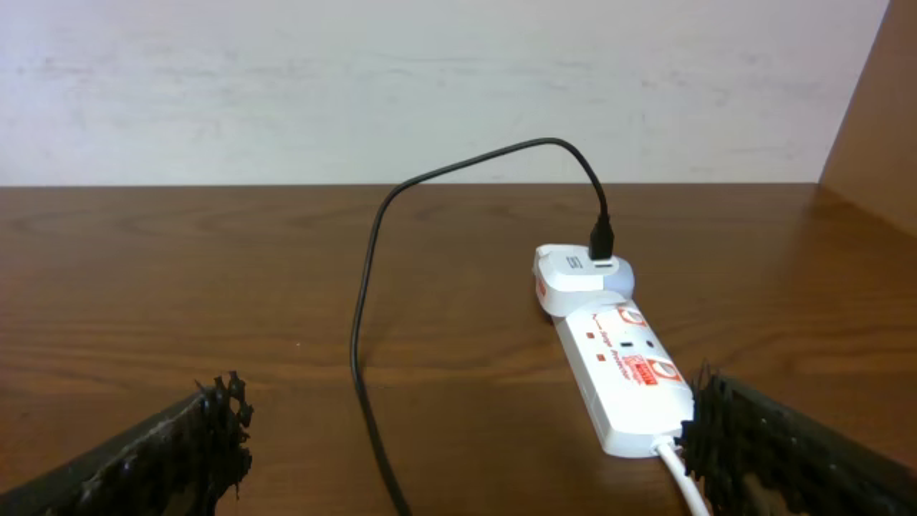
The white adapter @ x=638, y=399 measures 6.4 centimeters across.
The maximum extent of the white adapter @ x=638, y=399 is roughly 15.3 centimeters.
